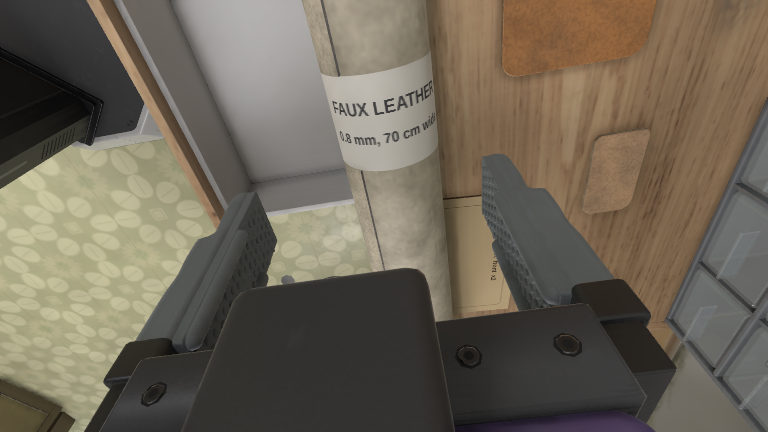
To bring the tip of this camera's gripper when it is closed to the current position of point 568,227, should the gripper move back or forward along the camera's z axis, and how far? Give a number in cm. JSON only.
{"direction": "back", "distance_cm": 5.4}

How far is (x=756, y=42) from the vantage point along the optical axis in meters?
0.26

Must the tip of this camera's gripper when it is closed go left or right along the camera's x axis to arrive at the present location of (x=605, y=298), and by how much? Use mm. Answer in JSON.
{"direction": "right", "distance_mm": 55}

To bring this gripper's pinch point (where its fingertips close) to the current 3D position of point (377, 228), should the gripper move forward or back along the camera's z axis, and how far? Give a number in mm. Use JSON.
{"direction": "forward", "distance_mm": 105}

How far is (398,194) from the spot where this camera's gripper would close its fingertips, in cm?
8.3

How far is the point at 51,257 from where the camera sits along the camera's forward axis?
4.552ft

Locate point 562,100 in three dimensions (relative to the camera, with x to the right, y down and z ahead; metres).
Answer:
(0.138, -0.089, 0.277)

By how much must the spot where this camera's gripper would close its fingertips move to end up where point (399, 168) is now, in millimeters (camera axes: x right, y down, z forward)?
(15, -24, 71)

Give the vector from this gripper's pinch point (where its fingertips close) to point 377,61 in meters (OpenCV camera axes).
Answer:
(0.002, -0.075, 0.033)

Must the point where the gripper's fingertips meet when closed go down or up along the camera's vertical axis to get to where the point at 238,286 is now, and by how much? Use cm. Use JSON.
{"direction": "down", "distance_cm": 3.1}

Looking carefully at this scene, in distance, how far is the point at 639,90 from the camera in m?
0.27

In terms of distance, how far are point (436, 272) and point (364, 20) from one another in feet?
0.63

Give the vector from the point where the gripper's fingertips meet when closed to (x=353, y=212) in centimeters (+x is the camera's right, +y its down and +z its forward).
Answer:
(-10.6, -0.6, 115.1)

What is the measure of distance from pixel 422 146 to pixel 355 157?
43 mm

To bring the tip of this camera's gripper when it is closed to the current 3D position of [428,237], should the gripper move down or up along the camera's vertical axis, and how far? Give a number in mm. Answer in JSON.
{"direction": "down", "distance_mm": 23}

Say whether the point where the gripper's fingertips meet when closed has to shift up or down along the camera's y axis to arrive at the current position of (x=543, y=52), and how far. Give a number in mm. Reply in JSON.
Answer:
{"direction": "up", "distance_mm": 108}

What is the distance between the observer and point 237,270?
127 millimetres

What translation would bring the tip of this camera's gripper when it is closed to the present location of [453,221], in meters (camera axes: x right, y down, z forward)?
(0.071, 0.012, 0.180)

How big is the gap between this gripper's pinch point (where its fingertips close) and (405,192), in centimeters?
8.4
